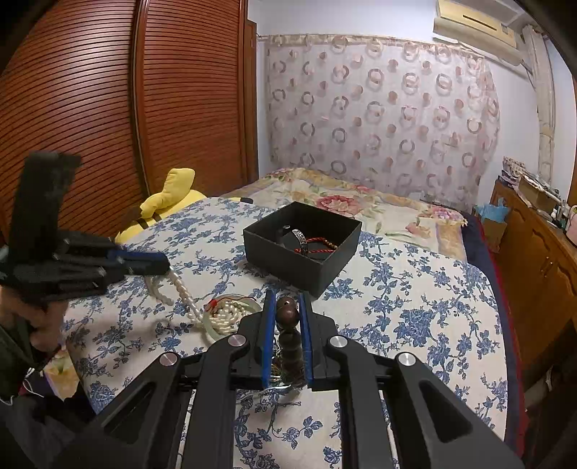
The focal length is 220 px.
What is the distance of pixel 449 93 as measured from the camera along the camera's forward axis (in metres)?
1.191

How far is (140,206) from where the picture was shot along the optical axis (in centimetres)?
58.1

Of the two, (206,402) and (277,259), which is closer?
(206,402)

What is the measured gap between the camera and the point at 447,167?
5.044ft

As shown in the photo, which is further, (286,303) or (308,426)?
(308,426)

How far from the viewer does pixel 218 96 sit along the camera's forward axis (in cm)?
99.9

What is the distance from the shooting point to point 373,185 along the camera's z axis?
79.34 inches

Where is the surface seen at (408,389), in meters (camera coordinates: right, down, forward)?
(0.038, 0.045, 0.050)

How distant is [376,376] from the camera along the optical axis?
0.064 metres

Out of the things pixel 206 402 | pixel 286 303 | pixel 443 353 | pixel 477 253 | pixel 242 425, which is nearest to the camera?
pixel 206 402

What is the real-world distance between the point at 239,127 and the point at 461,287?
1391 millimetres

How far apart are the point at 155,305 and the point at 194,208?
31.4 cm

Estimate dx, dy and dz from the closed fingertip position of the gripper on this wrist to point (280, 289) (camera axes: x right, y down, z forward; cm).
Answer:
(-1.1, 2.4, 16.2)

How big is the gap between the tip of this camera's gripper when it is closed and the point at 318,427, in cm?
12.7

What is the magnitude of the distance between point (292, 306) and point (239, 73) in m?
1.456

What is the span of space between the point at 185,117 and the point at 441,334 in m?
1.197

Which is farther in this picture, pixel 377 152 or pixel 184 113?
pixel 377 152

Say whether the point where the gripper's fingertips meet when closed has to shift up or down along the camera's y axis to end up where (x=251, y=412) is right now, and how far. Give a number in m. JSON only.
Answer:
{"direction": "down", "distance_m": 0.116}

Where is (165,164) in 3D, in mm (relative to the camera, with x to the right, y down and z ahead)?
(-561, -364, 868)

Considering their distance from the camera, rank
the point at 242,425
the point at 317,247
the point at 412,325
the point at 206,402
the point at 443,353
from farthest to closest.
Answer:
1. the point at 317,247
2. the point at 412,325
3. the point at 443,353
4. the point at 242,425
5. the point at 206,402

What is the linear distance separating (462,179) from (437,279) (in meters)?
1.918

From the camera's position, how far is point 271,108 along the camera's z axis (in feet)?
6.686

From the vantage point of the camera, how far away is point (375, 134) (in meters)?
1.745

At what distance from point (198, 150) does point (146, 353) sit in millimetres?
1070

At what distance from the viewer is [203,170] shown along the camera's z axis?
3.628ft

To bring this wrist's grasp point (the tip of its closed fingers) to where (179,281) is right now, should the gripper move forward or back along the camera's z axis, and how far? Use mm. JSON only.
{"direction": "forward", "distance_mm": 70}

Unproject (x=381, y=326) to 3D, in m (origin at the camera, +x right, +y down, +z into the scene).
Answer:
(0.111, 0.098, 0.235)
